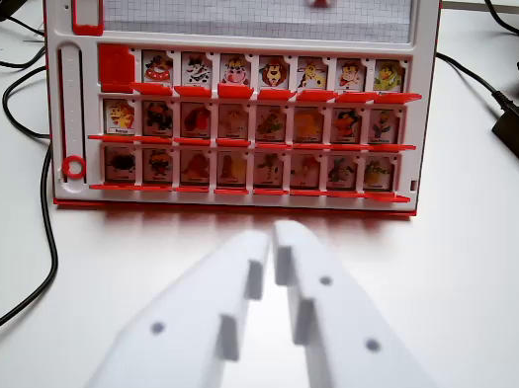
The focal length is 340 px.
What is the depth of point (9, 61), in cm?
42.1
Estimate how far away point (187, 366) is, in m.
0.057
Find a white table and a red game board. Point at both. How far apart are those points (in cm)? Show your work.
White table: pixel (478, 265), depth ≈ 27.3 cm
Red game board: pixel (236, 97), depth ≈ 26.9 cm
Offset in the image plane ≈ 23.4 cm
Depth offset = 27.3 − 26.9 = 0.4 cm
Straight-line distance = √(offset in the image plane² + depth offset²) = √(23.4² + 0.4²) = 23.4 cm
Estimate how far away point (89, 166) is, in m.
0.284
